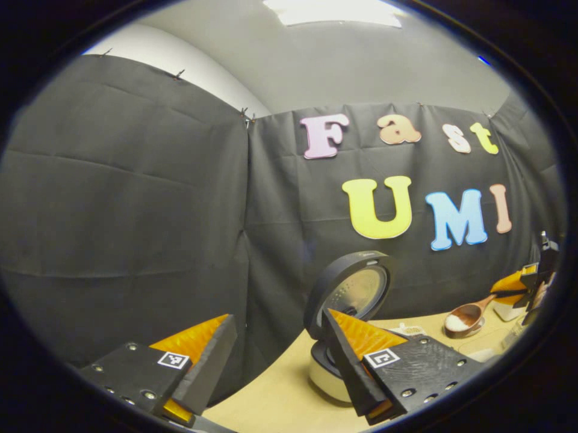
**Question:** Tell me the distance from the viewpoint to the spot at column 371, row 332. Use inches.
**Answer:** 3.9 in

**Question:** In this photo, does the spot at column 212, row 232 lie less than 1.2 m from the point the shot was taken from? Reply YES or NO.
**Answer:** YES

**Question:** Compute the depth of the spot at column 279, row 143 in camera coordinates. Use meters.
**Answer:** 1.126 m

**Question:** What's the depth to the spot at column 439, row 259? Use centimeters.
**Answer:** 72.2 cm

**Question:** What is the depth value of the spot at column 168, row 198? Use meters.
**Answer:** 0.645 m

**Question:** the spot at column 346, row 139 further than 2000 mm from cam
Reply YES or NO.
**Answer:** NO

